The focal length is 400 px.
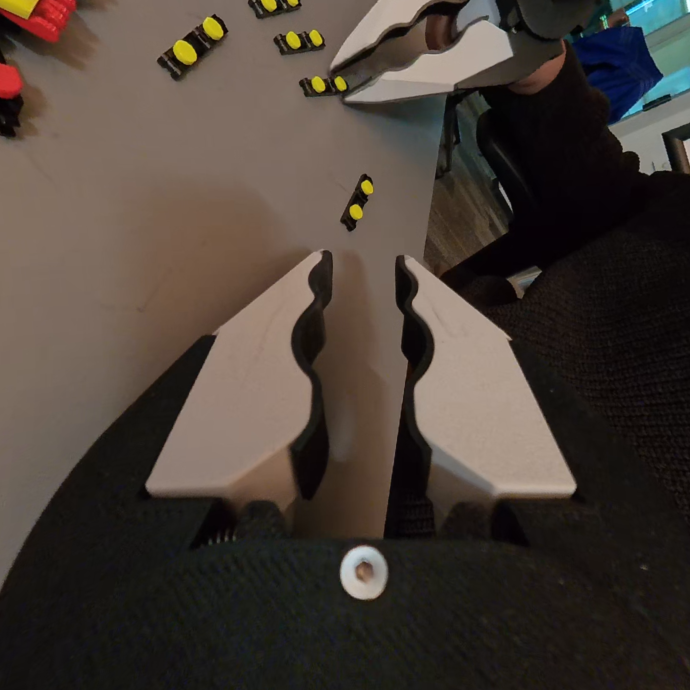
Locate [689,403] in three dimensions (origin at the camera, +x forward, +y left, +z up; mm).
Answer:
(184, -164, -26)

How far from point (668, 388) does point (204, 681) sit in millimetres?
228

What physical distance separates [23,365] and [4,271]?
2.3cm

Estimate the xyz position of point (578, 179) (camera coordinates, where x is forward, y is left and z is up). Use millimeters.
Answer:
(345, -219, 156)

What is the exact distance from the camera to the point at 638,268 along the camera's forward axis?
0.808ft

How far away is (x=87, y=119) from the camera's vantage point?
4.69 inches

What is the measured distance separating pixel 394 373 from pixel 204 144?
0.456ft

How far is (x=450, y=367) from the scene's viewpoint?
0.086 m

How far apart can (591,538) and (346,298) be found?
0.152m

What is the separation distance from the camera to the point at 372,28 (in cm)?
20.1

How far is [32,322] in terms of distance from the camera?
10.4 centimetres

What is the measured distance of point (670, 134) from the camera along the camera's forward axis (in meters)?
0.615

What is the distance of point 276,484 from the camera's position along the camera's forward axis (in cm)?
7.3

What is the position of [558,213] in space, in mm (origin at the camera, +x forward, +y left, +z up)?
(367, -211, 131)

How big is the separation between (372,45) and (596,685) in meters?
0.256

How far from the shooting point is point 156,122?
0.136 m

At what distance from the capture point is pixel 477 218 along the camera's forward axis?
245.0 cm

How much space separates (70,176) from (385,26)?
0.183m

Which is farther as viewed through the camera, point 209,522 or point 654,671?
point 209,522
